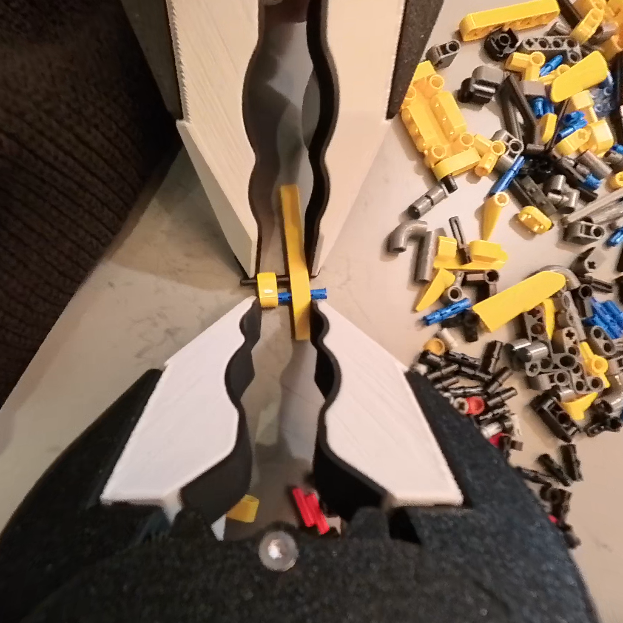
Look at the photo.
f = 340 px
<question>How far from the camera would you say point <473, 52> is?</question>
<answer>20.0 centimetres</answer>
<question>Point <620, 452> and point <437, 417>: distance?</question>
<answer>15.5 centimetres</answer>
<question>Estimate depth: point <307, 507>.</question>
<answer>13.8 centimetres</answer>
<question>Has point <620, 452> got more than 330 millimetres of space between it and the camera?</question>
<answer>No</answer>
